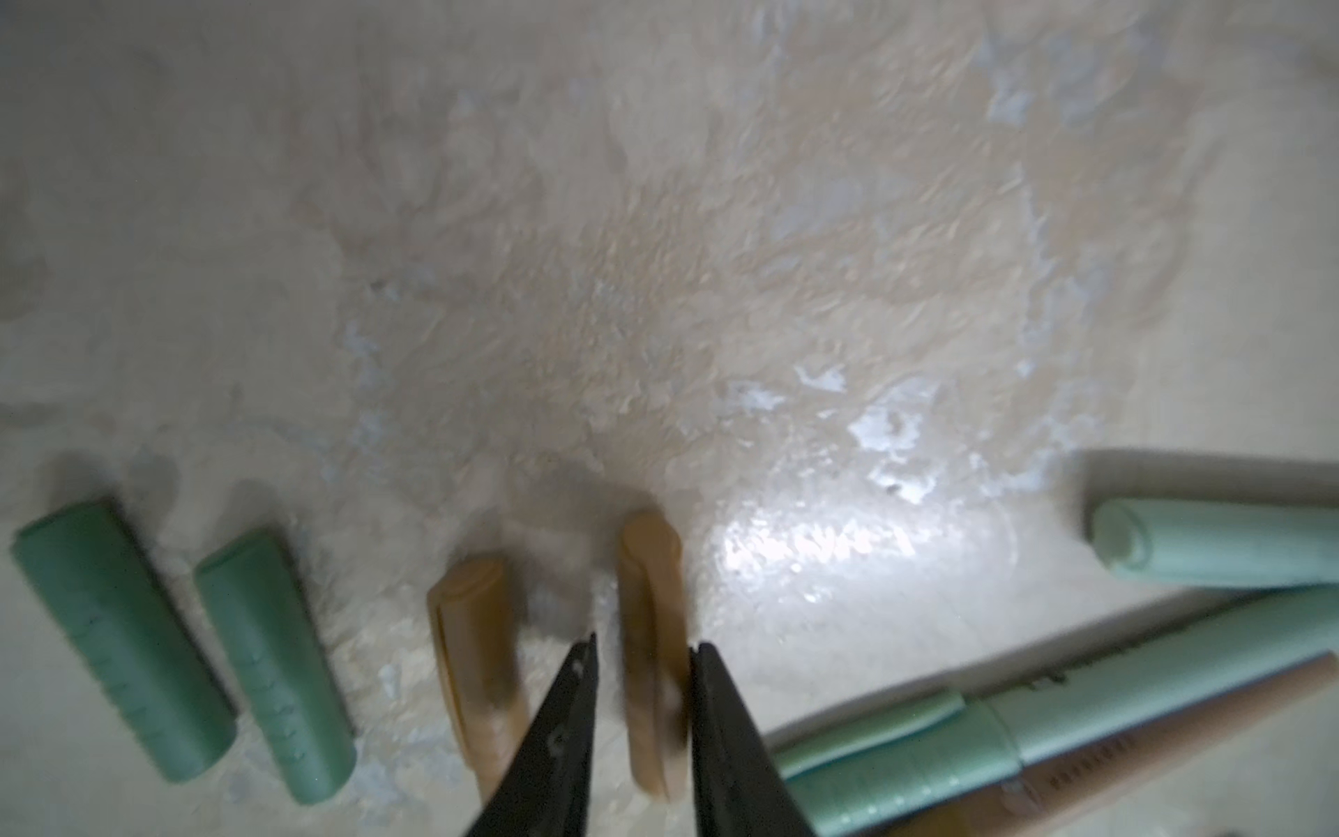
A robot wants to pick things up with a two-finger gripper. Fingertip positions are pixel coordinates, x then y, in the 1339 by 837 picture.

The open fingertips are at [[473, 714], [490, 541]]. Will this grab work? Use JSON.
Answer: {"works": false, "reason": "finger_hits_object"}

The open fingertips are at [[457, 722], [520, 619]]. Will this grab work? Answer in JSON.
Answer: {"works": false, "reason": "too_narrow"}

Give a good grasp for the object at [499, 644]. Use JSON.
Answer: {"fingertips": [[394, 662], [576, 658]]}

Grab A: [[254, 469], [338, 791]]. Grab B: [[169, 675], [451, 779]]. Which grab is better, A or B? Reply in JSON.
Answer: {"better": "A", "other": "blocked"}

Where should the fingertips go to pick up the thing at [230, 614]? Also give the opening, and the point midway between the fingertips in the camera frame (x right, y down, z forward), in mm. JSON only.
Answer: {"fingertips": [[234, 485], [363, 781]], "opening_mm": 74, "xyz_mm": [-70, 49, 98]}

